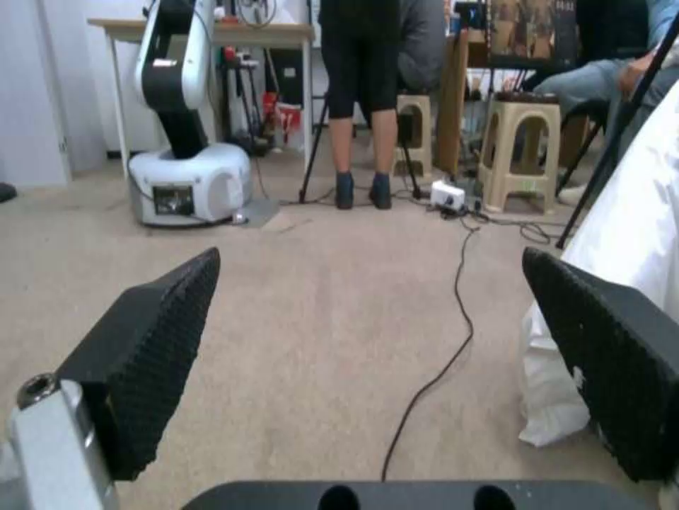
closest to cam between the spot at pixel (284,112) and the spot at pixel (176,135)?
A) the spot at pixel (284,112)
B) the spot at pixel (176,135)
B
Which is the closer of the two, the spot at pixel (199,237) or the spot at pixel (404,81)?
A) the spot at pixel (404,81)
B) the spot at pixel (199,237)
B
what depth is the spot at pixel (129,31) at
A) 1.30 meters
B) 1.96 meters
B
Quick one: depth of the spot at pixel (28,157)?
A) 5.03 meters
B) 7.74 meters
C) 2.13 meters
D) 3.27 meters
C
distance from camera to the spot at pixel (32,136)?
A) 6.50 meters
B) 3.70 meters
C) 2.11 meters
C
